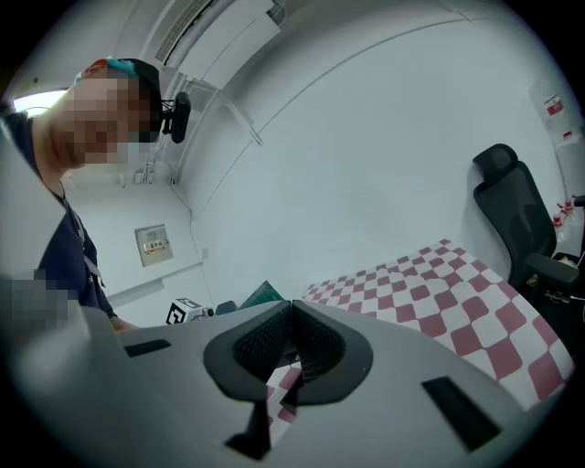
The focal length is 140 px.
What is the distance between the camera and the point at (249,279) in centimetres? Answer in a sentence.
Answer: Measured from the camera, the point at (249,279) is 147.5 cm away.
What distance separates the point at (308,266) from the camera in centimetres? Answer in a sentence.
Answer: Relative to the camera, the point at (308,266) sits at a depth of 105.3 cm.
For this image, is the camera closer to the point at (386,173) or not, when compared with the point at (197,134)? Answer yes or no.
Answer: Yes.
